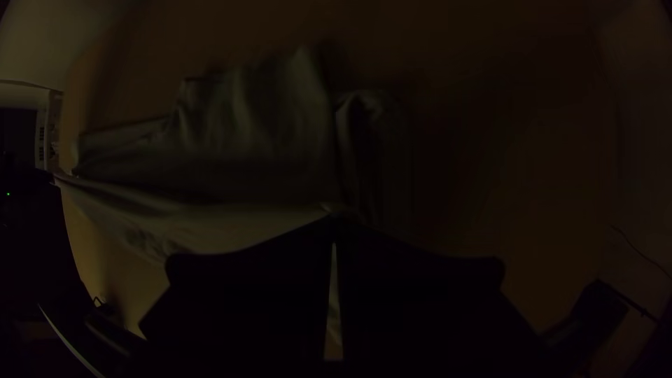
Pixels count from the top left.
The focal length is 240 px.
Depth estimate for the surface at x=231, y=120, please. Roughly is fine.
0.18 m
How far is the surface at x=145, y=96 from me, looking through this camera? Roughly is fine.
0.24 m
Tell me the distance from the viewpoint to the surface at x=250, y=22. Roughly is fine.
0.21 m
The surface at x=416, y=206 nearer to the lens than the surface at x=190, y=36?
yep
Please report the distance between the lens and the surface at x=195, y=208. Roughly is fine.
0.18 m
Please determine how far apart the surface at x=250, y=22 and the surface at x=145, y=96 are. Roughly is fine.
0.18 m
